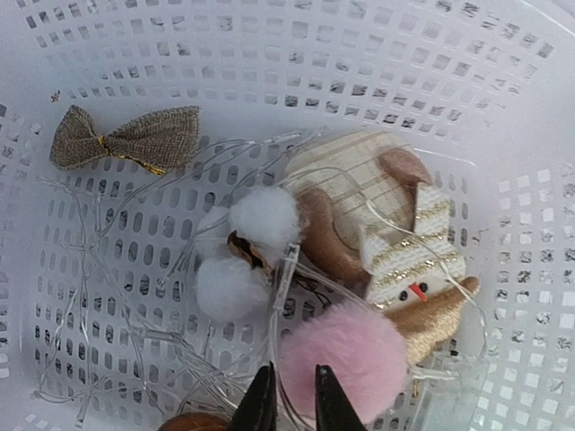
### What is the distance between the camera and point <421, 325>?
Close to 13.3 cm.

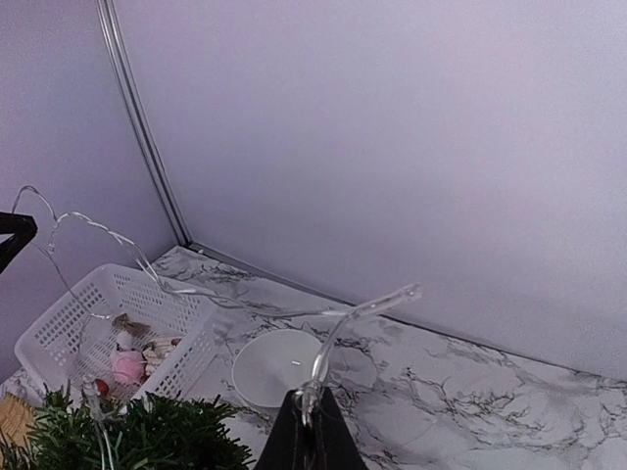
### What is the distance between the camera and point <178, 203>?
Close to 78.9 cm.

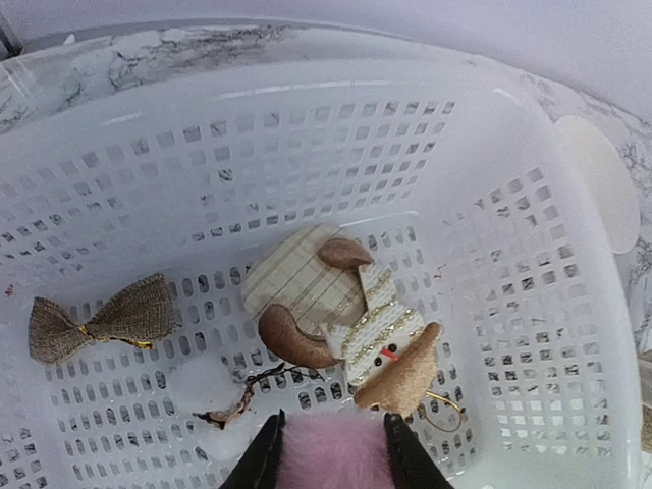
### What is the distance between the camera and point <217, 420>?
Close to 13.8 cm.

